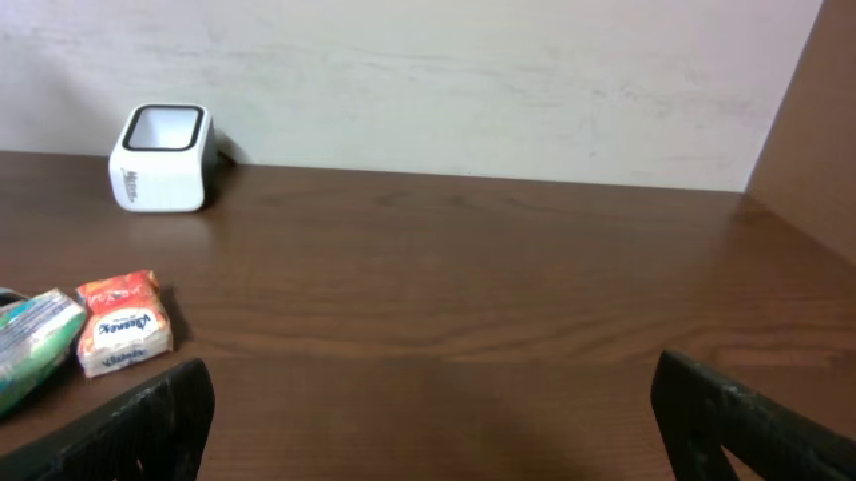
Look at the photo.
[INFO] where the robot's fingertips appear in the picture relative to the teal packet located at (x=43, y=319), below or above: below
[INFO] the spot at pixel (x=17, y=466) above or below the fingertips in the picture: below
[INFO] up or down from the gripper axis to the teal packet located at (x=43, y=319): down
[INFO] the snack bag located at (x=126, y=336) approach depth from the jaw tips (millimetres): 155
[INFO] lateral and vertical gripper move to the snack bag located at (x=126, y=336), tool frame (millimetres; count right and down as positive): -194, 102
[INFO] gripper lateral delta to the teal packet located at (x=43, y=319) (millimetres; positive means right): -230
